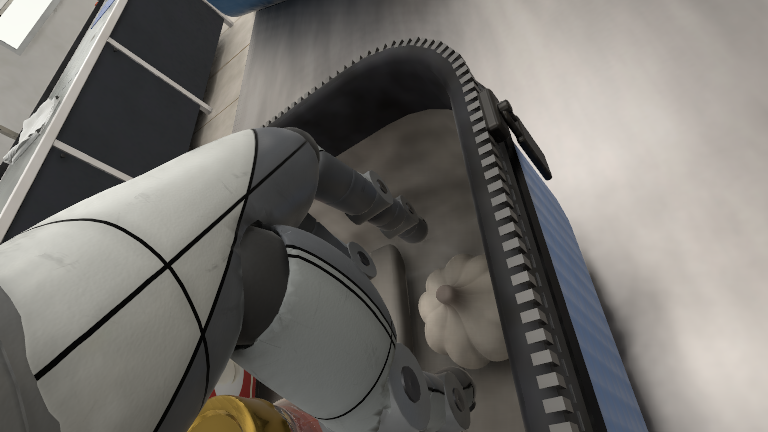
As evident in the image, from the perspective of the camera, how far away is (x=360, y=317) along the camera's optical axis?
0.094 meters

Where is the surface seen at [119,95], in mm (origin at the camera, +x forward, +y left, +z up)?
(2523, 1498, 682)

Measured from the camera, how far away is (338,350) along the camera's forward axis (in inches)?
3.56

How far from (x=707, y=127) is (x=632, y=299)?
9.0 centimetres

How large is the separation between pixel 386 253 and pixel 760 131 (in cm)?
19.0

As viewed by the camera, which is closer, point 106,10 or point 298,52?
point 298,52

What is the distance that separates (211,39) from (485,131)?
3.789 metres

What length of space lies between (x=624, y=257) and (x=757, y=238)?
4.8cm

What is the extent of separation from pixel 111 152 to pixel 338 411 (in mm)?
2681

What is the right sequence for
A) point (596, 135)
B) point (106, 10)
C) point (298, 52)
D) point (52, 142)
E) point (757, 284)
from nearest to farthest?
point (757, 284) < point (596, 135) < point (298, 52) < point (52, 142) < point (106, 10)

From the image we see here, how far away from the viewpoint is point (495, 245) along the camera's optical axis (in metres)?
0.101

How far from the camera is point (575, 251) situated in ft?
0.578

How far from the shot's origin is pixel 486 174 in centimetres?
11.2

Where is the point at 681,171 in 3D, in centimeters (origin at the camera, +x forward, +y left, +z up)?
(20.7, -13.8, 2.1)

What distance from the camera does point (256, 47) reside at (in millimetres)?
651

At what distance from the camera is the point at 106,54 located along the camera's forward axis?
2.565 meters

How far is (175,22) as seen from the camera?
3154mm

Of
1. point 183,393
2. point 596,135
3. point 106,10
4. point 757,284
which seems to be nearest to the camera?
point 183,393

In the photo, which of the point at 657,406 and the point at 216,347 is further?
the point at 657,406

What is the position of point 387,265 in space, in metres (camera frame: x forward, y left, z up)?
(0.268, -0.002, -0.030)

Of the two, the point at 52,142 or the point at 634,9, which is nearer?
the point at 634,9

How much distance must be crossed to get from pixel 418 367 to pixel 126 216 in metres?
0.084

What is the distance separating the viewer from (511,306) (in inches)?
3.63
